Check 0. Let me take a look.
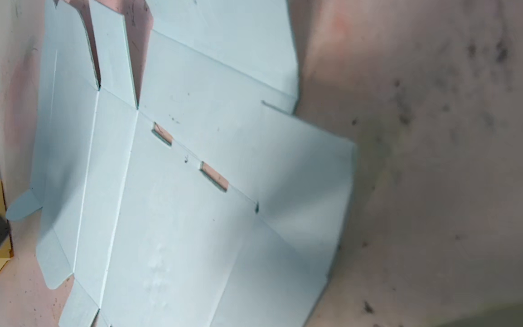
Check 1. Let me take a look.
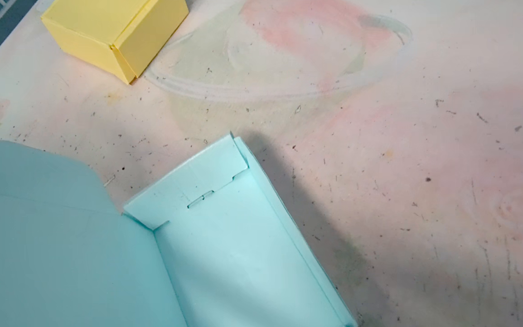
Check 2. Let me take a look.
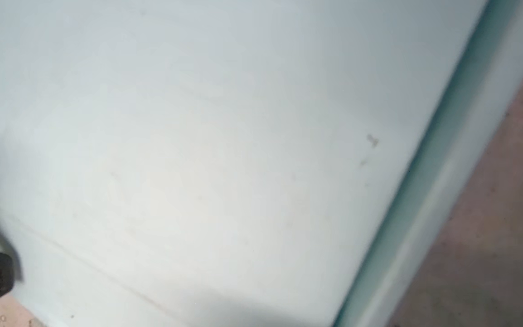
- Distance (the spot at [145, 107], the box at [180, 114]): 0.9 cm.
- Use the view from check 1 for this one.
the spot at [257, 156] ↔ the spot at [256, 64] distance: 10.2 cm.
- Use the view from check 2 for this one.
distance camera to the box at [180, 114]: 6.9 cm.
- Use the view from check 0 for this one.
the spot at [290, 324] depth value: 11.0 cm.
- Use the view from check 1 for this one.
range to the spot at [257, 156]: 27.3 cm.
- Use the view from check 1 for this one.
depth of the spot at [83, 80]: 38.8 cm.
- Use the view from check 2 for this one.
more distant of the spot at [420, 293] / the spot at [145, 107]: The spot at [420, 293].
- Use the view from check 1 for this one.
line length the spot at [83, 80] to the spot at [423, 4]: 37.7 cm.
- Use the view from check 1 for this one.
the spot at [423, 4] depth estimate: 31.0 cm.
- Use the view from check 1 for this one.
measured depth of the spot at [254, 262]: 22.5 cm.
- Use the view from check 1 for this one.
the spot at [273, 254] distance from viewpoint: 22.5 cm.
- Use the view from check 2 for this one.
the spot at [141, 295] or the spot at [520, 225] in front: The spot at [141, 295].
